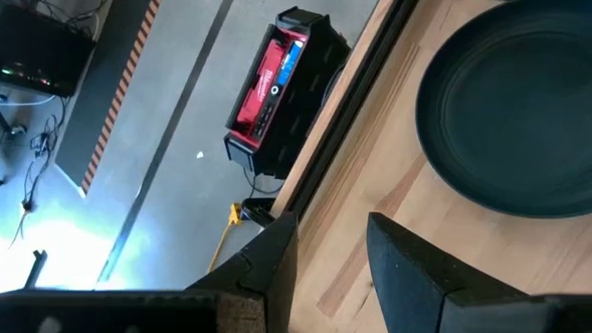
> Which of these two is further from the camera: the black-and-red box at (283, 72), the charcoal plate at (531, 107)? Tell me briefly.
The black-and-red box, by depth.
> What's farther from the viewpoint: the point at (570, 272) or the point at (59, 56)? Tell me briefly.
the point at (59, 56)
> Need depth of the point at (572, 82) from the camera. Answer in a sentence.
I'd estimate 27.9 cm.
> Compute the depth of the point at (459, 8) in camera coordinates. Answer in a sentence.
It's 34.3 cm away.
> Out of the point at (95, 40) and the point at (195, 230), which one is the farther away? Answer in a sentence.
My answer is the point at (95, 40).
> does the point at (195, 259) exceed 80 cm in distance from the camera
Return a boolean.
true
